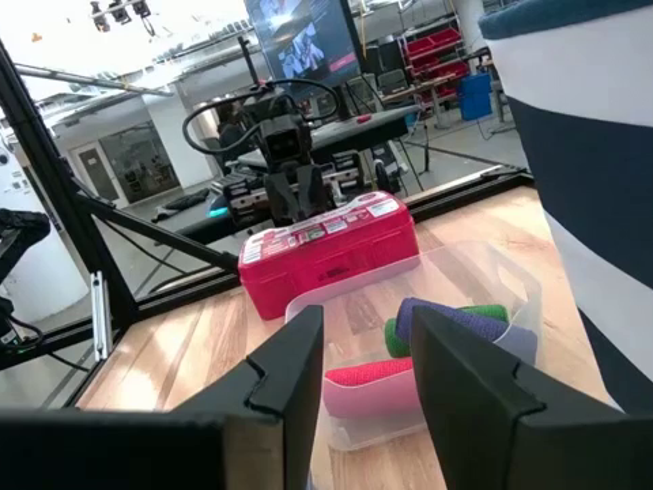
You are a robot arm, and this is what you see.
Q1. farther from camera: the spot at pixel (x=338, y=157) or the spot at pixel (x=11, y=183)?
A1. spot at pixel (x=11, y=183)

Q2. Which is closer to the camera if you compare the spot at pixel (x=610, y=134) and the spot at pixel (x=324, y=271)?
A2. spot at pixel (x=610, y=134)

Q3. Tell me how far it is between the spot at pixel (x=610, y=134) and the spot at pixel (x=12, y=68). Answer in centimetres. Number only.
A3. 78.8

